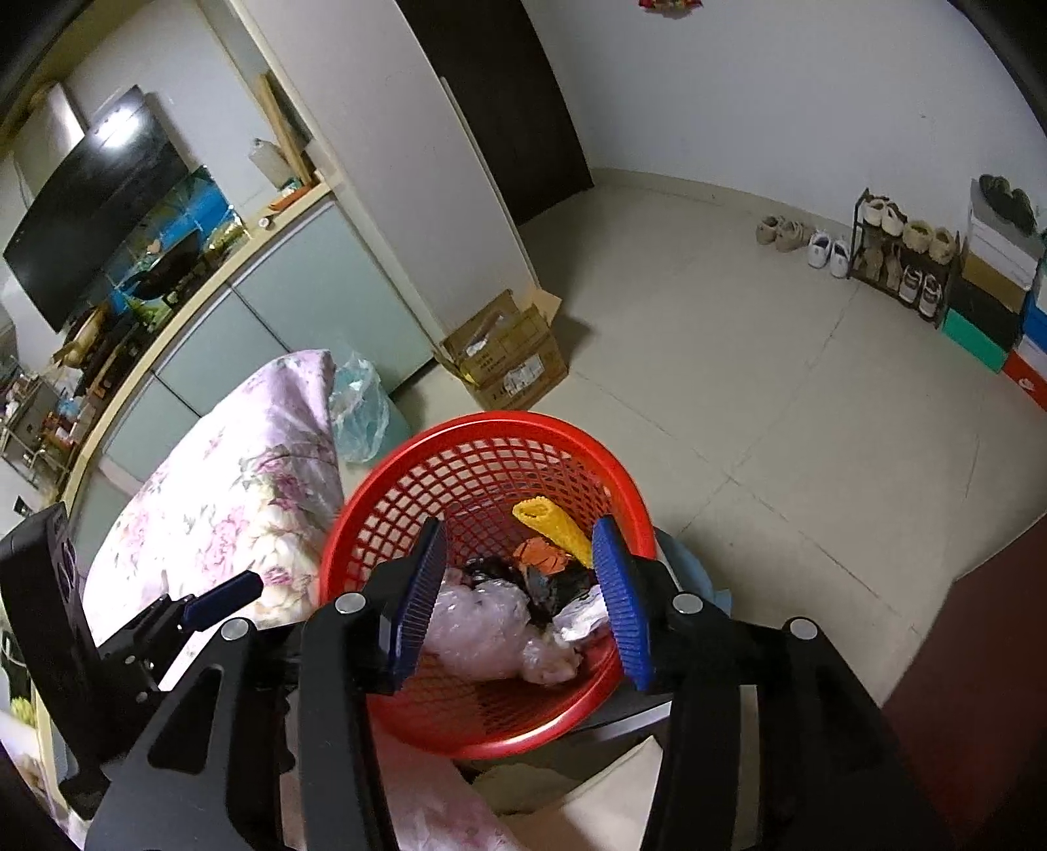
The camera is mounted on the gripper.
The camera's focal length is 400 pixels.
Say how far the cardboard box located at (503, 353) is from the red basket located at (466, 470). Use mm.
752 millimetres
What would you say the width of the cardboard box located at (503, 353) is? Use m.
0.30 metres
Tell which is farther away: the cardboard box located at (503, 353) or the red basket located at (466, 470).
the cardboard box
